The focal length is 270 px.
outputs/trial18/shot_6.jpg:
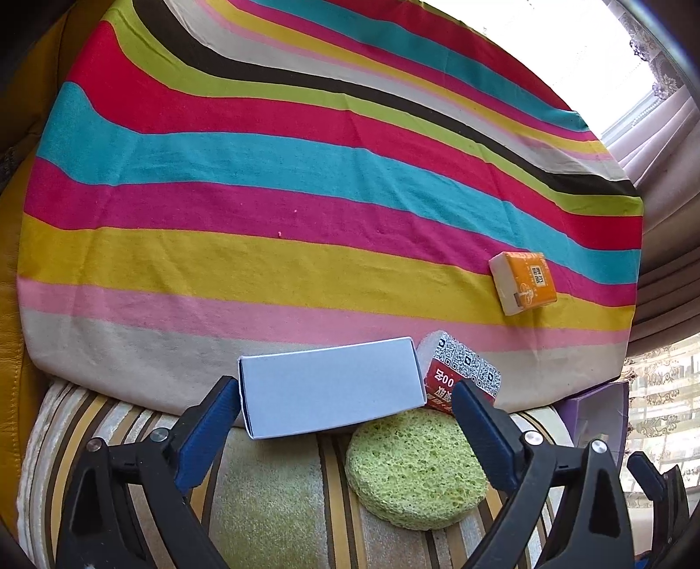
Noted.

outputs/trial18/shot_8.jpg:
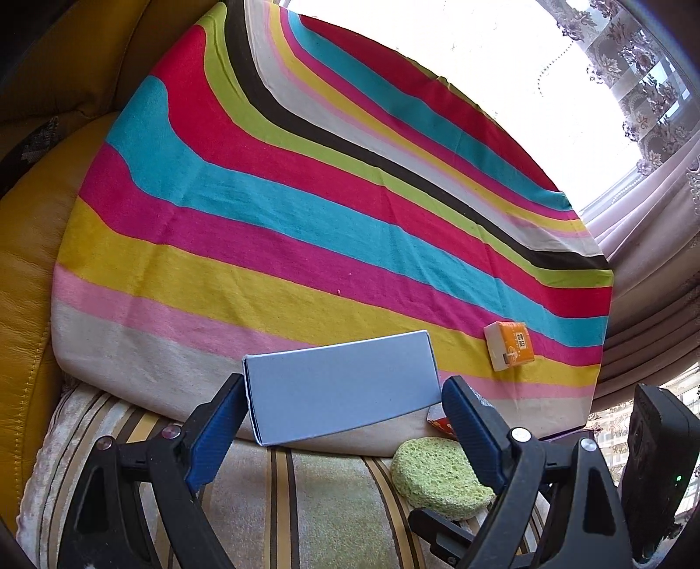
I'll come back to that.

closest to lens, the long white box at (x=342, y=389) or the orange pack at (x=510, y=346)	The long white box
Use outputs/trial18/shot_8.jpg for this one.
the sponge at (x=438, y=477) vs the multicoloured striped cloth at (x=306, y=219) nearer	The sponge
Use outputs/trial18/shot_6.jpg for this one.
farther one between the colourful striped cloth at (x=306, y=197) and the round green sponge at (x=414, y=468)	The colourful striped cloth
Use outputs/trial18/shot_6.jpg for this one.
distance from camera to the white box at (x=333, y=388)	11.2 centimetres
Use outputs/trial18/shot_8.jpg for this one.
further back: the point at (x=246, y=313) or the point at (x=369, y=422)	The point at (x=246, y=313)
